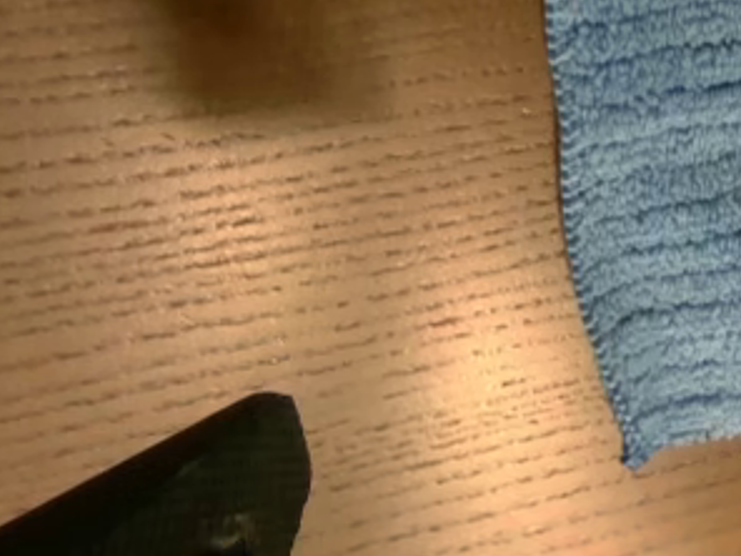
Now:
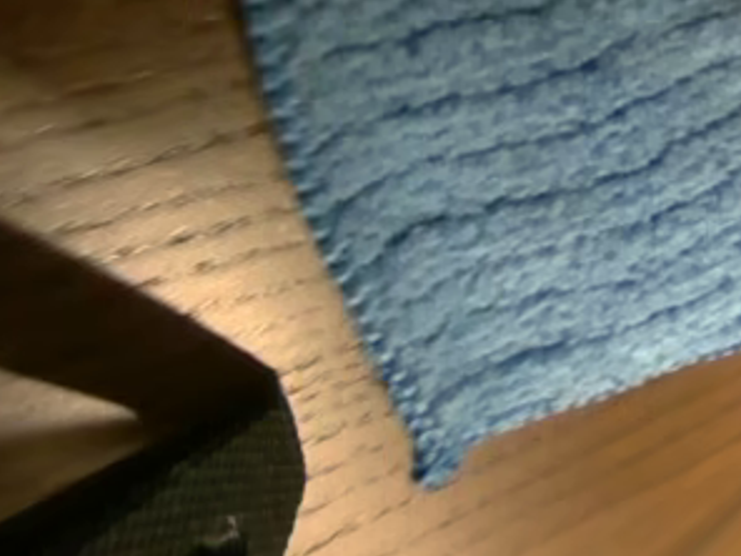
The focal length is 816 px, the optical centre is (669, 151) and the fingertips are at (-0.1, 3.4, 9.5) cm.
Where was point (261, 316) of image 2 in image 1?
[549, 352]
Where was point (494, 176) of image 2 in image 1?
[680, 290]
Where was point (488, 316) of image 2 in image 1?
[673, 371]
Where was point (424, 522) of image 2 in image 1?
[628, 497]
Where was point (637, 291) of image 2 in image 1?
out of view
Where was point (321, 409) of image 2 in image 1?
[576, 411]
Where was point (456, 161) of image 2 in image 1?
[660, 280]
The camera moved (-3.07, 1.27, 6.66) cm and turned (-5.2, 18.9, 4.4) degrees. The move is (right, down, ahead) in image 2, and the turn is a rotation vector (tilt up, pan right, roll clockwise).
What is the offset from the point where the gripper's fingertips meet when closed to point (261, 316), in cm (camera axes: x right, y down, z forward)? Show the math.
Same point in image 1: (549, 352)
Lens distortion: small, but the parallax is too slight for a reliable depth
Depth by eye ≈ 8.8 cm
Right of the camera = (x - centre x) * depth / focal length = (261 - 669) * 8.8 / 816 = -4.4 cm
Down from the camera = (y - centre y) * depth / focal length = (316 - 151) * 8.8 / 816 = 1.8 cm
Offset = (right, down, depth) - fingertips = (-4.4, 1.8, 8.8) - (-0.1, 3.4, 9.5) = (-4.3, -1.6, -0.7) cm
Between the fingers? maybe
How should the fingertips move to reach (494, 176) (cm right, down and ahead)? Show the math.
Same point in image 1: (680, 290)
Lens distortion: small
Without the rotation = (680, 290) rotated by (5.2, -18.9, -4.4) degrees = (412, 229)
Parallax in x = 412 - 494 = -82 px
Pixels from centre = 412 - 669 = -257 px
Depth = (focal length * move right - pixels from centre * move ahead) / parallax = (816 * (-3.07) - (-257) * 6.66) / (-82) = (-2505.12 - (-1711.62)) / (-82) = -793.5 / (-82) = 9.7 cm
Right of the camera = (x - centre x) * depth / focal length = (494 - 669) * 9.7 / 816 = -2.1 cm
Down from the camera = (y - centre y) * depth / focal length = (176 - 151) * 9.7 / 816 = 0.3 cm
Offset = (right, down, depth) - fingertips = (-2.1, 0.3, 9.7) - (-0.1, 3.4, 9.5) = (-2.0, -3.1, 0.2) cm
Between the fingers? no
